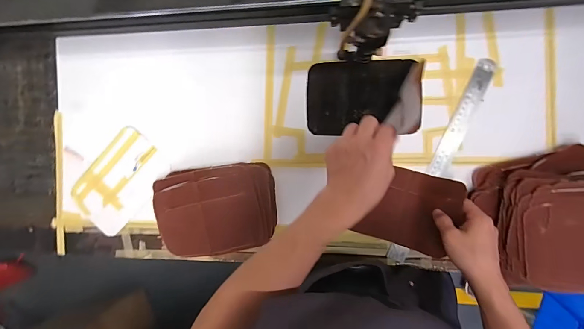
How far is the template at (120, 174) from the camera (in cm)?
64.2
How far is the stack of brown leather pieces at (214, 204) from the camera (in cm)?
60.6
